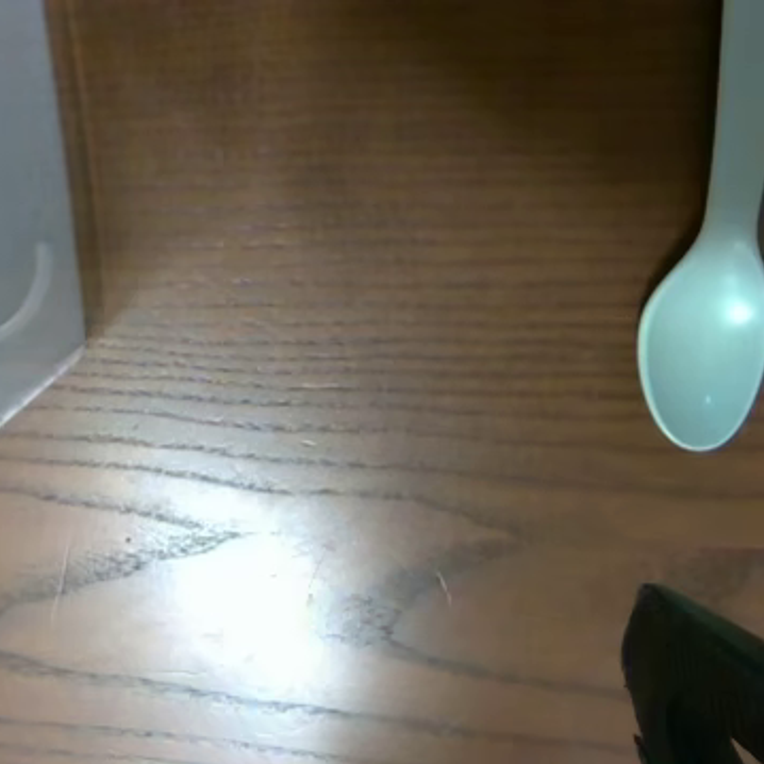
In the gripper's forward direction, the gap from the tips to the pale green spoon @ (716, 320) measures 9.7cm.
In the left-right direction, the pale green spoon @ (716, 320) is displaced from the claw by 11.1cm right.
